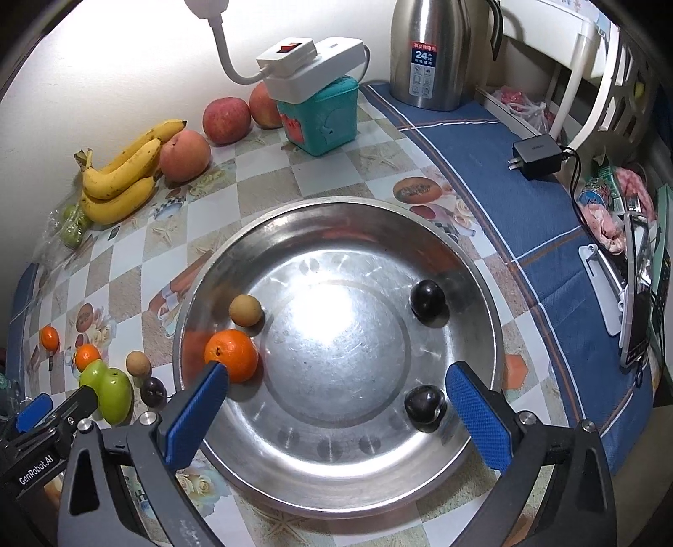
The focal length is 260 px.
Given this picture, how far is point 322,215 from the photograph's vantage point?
0.677 feet

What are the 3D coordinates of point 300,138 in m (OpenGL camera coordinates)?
(-0.040, 0.174, -0.260)

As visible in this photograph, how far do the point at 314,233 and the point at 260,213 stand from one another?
2.80 inches

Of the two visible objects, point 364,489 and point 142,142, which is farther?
point 142,142

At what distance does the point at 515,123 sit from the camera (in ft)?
1.001

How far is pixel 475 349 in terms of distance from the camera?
160 mm

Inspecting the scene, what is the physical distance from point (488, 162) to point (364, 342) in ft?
0.910

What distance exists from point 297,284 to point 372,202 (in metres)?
0.091

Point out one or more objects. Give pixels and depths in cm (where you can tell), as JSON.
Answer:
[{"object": "teal box", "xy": [321, 120], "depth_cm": 22.9}, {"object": "steel bowl", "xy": [336, 210], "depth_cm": 20.4}, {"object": "steel flask", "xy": [433, 55]}, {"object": "charger", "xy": [536, 155], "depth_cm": 21.5}, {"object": "longan", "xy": [245, 309], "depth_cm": 18.4}]

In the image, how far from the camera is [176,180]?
0.274 meters

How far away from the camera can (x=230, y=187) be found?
0.874 feet

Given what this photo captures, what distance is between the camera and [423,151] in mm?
268

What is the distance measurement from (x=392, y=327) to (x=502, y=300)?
10.1 cm

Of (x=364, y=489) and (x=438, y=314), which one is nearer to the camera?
(x=364, y=489)

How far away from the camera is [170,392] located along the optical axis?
0.181 m

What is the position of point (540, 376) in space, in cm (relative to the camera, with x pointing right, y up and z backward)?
(17.3, -7.3, -15.7)

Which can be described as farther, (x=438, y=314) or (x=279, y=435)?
(x=438, y=314)

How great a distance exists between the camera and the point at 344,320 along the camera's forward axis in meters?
0.196
